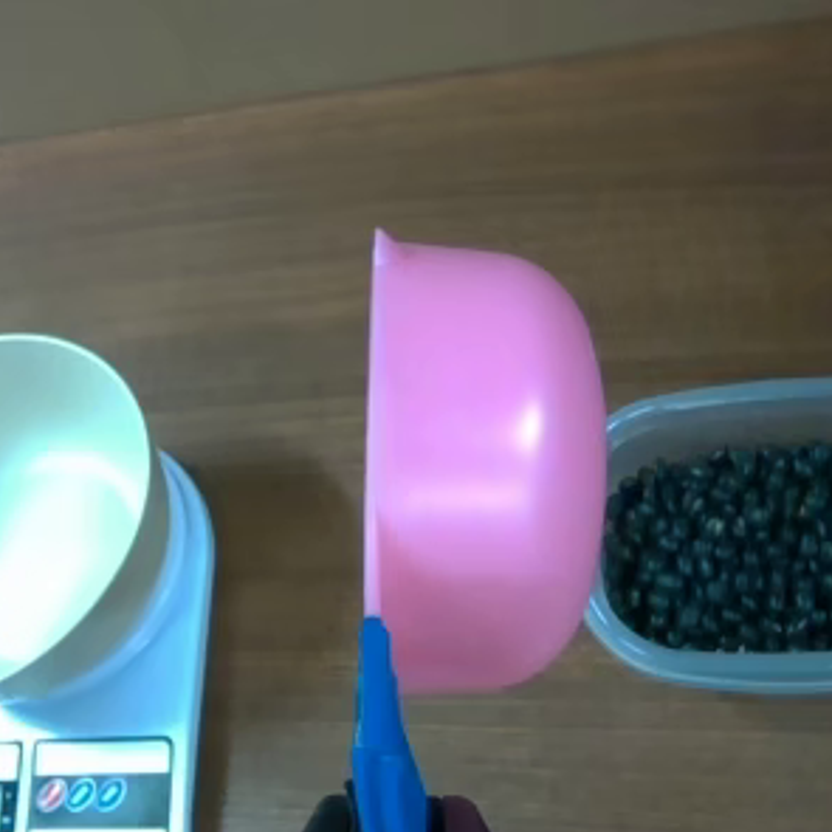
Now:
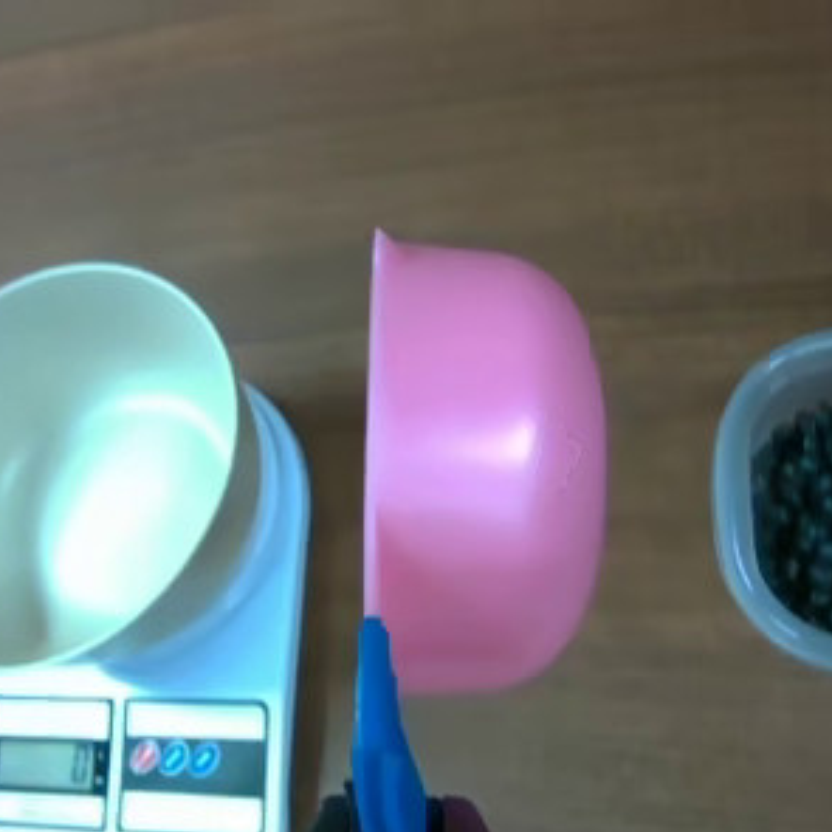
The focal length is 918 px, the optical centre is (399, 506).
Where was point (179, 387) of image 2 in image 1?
[93, 447]
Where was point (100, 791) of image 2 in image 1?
[6, 830]
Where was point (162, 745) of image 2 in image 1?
[69, 783]
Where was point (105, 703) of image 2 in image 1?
[15, 745]
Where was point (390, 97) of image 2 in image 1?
[291, 198]
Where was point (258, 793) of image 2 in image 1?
[162, 824]
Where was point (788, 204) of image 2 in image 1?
[632, 297]
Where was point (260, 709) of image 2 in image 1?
[166, 744]
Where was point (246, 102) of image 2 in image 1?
[159, 199]
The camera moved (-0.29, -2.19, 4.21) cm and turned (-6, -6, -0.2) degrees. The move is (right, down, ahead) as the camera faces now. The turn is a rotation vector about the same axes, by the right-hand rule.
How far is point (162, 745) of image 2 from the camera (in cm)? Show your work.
Same point in image 1: (69, 783)
Lens distortion: small
Corrected for the turn = (69, 783) rotated by (6, 6, 0.2) degrees = (180, 673)
Parallax in y = 673 - 745 = -72 px
Pixels from centre = 673 - 506 = 167 px
Depth = (focal length * move down - pixels from centre * move ahead) / parallax = (918 * (-2.19) - 167 * 4.21) / (-72) = (-2010.42 - 703.07) / (-72) = -2713.49 / (-72) = 37.7 cm
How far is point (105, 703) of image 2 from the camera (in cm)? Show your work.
Same point in image 1: (15, 745)
Lens distortion: small
Corrected for the turn = (15, 745) rotated by (6, 6, 0.2) degrees = (130, 637)
Parallax in y = 637 - 703 = -66 px
Pixels from centre = 637 - 506 = 131 px
Depth = (focal length * move down - pixels from centre * move ahead) / parallax = (918 * (-2.19) - 131 * 4.21) / (-66) = (-2010.42 - 551.51) / (-66) = -2561.93 / (-66) = 38.8 cm
